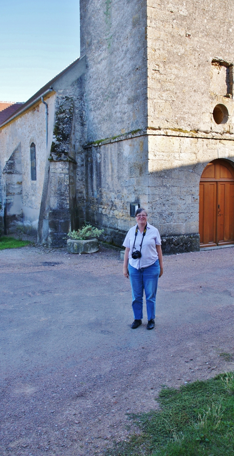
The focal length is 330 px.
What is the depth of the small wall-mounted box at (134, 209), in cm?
900.0
